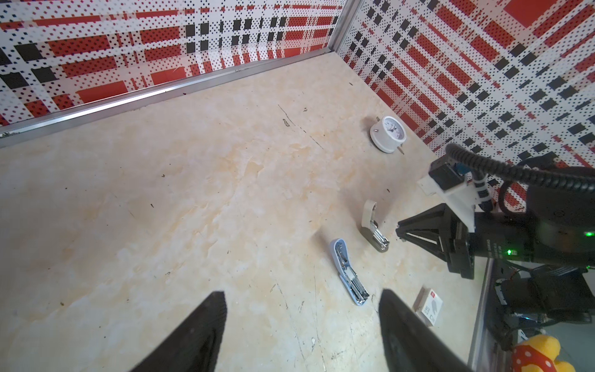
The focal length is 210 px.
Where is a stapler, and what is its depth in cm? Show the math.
Location: (347, 273)
Edges: (333, 240), (363, 304)
Span in pixels = sqrt((363 - 333)^2 + (304 - 240)^2) = 71 px
True span ≈ 11.7 cm
Depth = focal length * true span / span in pixels = 210 * 11.7 / 71 = 34.6 cm
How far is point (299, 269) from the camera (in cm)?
34.4
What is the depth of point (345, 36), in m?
0.738
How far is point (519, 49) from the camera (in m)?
0.497
